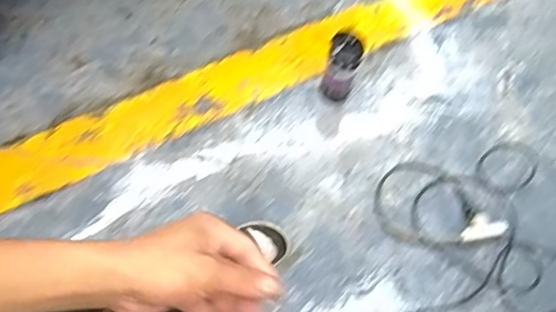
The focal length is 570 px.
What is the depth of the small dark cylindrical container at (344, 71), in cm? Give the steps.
Edge pixels: (351, 32), (333, 101)
True size ≈ 17.5 cm
Size in pixels = √((351 - 333)² + (101 - 32)²) = 71 px
Distance = focal length × true size / size in pixels = 570 × 17.5 / 71 = 140.5 cm
